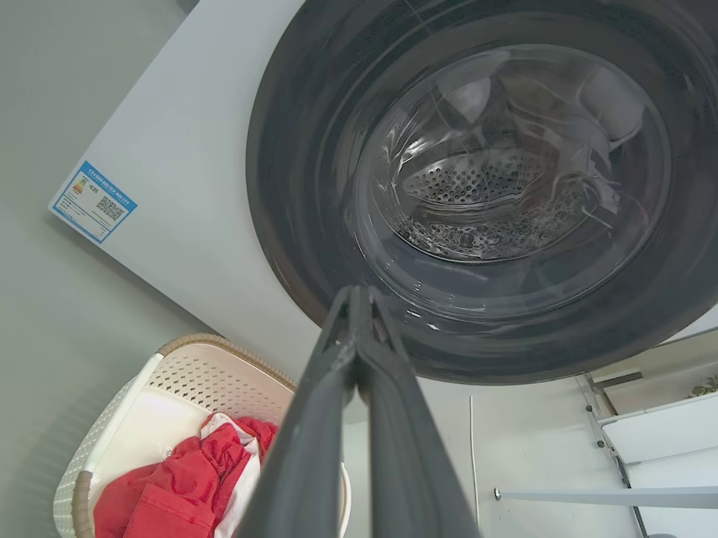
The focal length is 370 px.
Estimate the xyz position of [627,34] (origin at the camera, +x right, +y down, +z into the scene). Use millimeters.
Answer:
(188, -164, 256)

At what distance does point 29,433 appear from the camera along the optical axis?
1.200 ft

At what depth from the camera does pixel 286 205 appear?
387 mm

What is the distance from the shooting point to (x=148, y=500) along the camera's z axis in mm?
359

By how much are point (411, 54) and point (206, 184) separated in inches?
10.18

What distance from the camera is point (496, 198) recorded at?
404mm

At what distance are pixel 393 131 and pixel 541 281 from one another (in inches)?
10.02

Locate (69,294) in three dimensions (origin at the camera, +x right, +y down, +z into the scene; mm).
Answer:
(-375, 32, 461)

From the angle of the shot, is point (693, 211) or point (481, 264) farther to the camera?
point (481, 264)

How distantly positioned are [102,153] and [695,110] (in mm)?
572

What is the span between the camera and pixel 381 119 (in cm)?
34.1

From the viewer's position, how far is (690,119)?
0.281 meters

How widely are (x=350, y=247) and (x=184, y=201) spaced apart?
208mm

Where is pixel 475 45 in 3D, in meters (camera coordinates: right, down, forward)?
(0.089, -0.171, 0.285)

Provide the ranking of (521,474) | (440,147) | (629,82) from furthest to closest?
(521,474) > (440,147) > (629,82)

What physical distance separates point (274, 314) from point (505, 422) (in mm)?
1419

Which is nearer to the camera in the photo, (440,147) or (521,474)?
(440,147)

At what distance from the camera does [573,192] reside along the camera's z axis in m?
0.376

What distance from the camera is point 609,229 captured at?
15.03 inches

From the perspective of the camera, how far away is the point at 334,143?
1.155ft

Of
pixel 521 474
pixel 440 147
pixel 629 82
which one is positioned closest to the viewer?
pixel 629 82

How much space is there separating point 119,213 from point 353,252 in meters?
0.314

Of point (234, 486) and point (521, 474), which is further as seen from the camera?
point (521, 474)
